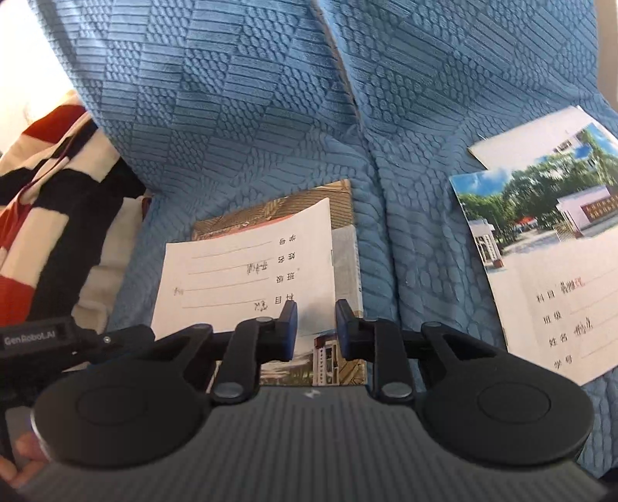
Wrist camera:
| the spot at pixel (529,279) range from camera (centimeters) | 14.8 |
| depth to the spot at pixel (484,119) (centimeters) | 24.6 |
| the spot at pixel (535,356) camera range (centimeters) | 12.2 |
| the spot at pixel (444,265) depth value (centimeters) | 18.2 |
| sensor-to-spot at pixel (440,17) distance (centimeters) | 18.8 |
